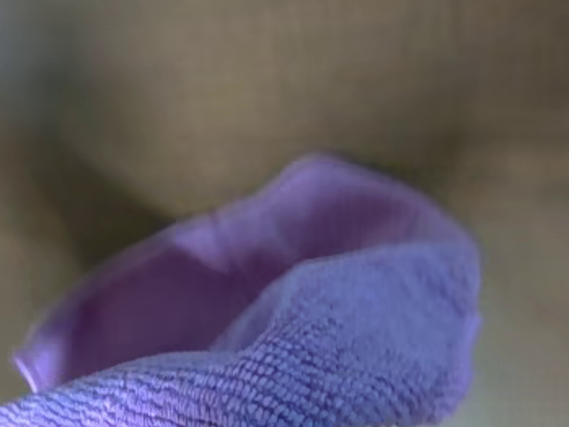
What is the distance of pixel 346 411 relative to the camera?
0.267 feet

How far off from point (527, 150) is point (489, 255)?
0.177ft

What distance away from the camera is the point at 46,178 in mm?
336

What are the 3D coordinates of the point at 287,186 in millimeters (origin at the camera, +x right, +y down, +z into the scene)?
(2, -14, 291)

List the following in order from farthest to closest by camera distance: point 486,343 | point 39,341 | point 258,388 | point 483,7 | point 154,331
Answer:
point 39,341 > point 154,331 > point 483,7 > point 486,343 > point 258,388

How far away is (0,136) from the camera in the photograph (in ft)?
1.15

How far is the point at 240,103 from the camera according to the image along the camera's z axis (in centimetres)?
30.6

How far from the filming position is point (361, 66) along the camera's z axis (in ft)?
0.95

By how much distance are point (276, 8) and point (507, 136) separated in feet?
0.48

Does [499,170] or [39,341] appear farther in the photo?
[39,341]

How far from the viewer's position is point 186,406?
3.31 inches

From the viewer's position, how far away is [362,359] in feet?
0.29

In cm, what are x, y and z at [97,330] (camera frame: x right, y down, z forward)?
(-11.1, 6.9, 30.8)

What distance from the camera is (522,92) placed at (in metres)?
0.27

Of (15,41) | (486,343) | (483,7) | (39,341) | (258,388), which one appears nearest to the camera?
(258,388)

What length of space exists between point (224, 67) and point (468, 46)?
5.28 inches

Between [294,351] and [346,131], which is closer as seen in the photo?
[294,351]

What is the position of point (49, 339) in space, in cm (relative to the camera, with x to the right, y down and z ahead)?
(-14.4, 7.8, 31.7)

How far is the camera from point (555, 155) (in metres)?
0.26

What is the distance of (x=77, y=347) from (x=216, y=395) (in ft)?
0.85

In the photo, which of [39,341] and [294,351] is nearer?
[294,351]

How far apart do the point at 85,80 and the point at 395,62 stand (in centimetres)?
19.2

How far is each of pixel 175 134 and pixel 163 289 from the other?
0.09 meters
